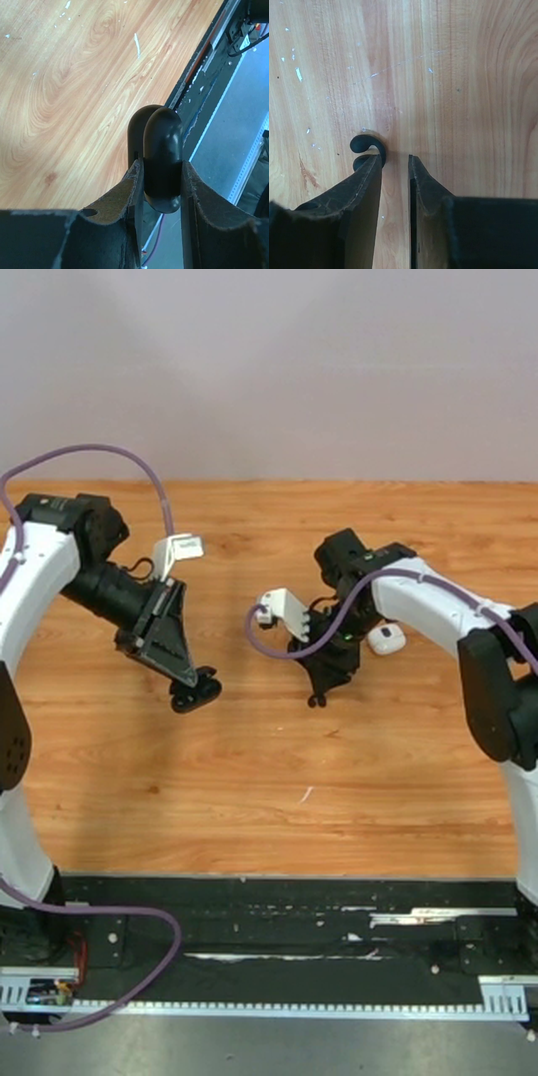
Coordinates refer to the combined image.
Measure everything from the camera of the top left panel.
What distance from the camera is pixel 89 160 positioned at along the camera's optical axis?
344 millimetres

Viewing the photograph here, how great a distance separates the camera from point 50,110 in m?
0.29

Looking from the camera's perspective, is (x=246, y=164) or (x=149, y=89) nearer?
(x=149, y=89)

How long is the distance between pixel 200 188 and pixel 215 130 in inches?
19.80

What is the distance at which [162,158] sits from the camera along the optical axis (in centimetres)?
13.3

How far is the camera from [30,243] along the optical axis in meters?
0.03

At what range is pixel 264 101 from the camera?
29.58 inches

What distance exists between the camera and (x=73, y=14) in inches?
10.72

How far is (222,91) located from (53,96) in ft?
1.27

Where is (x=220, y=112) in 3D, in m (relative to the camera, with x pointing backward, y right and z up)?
(-0.563, 0.207, 0.053)

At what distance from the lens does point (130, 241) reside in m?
0.08

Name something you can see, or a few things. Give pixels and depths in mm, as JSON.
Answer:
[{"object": "black rounded charging case", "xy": [162, 138], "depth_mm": 132}]

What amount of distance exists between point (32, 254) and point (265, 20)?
0.60 metres

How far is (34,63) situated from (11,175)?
0.12 meters

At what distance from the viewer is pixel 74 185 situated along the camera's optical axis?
0.34m

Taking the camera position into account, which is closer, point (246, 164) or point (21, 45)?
point (21, 45)

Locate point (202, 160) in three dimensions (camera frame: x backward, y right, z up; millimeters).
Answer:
(-568, 164, -63)

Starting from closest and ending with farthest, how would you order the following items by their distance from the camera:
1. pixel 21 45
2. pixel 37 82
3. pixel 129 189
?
1. pixel 129 189
2. pixel 21 45
3. pixel 37 82
